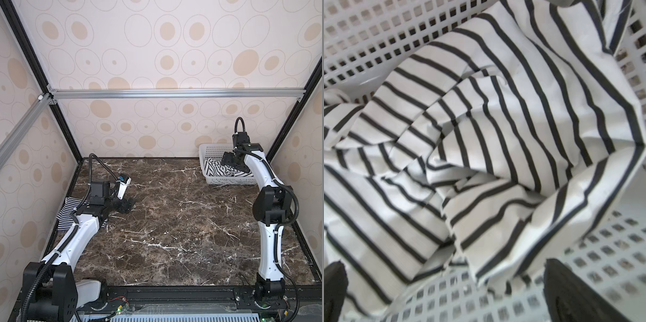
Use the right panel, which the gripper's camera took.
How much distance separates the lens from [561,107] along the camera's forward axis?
0.190 m

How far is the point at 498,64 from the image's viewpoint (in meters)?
0.183

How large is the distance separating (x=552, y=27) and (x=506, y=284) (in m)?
0.175

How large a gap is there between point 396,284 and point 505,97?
17.4 cm

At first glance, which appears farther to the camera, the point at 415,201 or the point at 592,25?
the point at 415,201

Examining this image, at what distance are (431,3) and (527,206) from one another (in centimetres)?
17.3

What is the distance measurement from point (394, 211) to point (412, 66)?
0.125 m

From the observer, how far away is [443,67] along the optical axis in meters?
0.176

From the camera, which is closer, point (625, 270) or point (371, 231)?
point (625, 270)

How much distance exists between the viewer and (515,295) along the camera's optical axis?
5.67 inches

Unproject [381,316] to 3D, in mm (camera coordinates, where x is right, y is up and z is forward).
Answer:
(-80, -112, 147)

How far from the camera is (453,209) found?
5.94 inches

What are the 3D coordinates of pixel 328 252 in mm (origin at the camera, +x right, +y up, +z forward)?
(-129, -71, 148)

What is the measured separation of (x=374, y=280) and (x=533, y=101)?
195 millimetres

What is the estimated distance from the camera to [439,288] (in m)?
0.162

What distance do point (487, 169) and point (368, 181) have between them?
0.105 m

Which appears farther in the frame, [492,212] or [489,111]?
[489,111]

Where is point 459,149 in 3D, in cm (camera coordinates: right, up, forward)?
(-2.2, 0.9, 16.9)

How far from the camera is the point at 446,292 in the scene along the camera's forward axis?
0.520ft

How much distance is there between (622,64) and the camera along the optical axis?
17.7cm

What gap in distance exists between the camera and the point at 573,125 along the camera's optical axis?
19.1 cm
